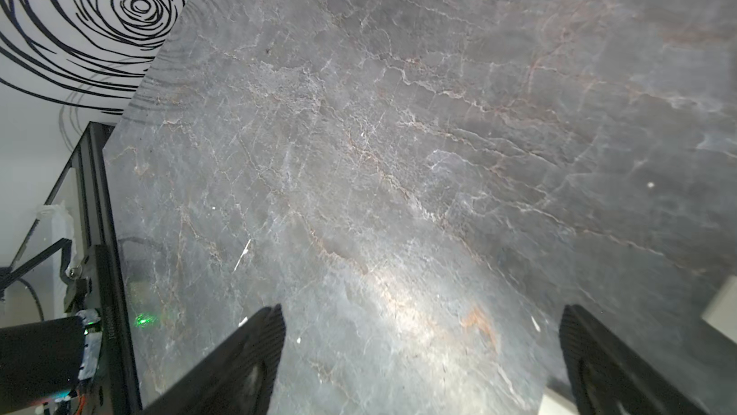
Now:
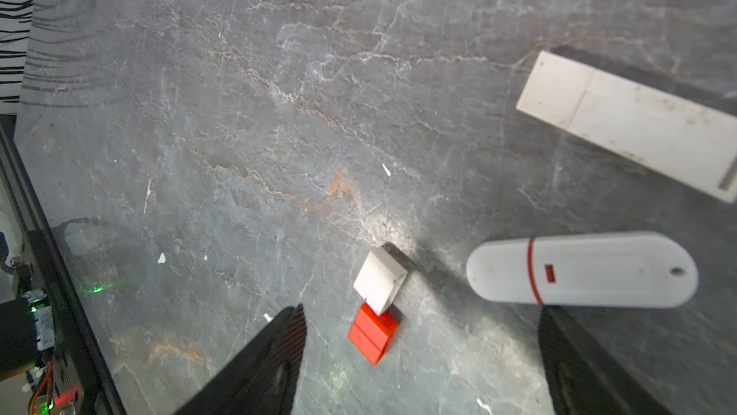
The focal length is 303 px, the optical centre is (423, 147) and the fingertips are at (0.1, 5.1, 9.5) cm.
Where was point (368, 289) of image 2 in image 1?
out of view
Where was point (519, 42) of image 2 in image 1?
[702, 252]
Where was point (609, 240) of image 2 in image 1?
out of view
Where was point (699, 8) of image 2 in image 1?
out of view
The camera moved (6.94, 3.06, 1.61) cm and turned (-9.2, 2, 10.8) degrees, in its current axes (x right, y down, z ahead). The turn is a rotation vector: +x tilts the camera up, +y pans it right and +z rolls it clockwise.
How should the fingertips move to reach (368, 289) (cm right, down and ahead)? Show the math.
In image 1: out of view, so can't triangulate
Estimated depth ≈ 12.1 cm
Right of the camera ≈ -2.2 cm
Down from the camera ≈ 5.3 cm
Offset = (right, down, depth) − fingertips = (-2.2, 5.3, 12.1) − (0.1, 5.1, 9.5) = (-2.3, 0.2, 2.6) cm
Would the fingertips close on that exact spot? no
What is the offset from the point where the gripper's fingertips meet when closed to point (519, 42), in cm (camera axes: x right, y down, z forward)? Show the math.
In image 1: (702, 252)
Lens distortion: small
With the camera's turn undone = (702, 252) rotated by (9.2, -2, -10.8) degrees = (685, 149)
Shift in x = 685 − 519 = 166 px
Pixels from centre = 685 − 423 = 262 px
Depth = (focal length × move right − pixels from centre × move ahead) / shift = (303 × 6.94 − 262 × 1.61) / 166 = (2102.82 − 421.82) / 166 = 1681 / 166 = 10.1 cm
Right of the camera ≈ 3.2 cm
Down from the camera ≈ -3.3 cm
Offset = (right, down, depth) − fingertips = (3.2, -3.3, 10.1) − (0.1, 5.1, 9.5) = (3.1, -8.4, 0.6) cm
Would the fingertips close on that exact spot? no
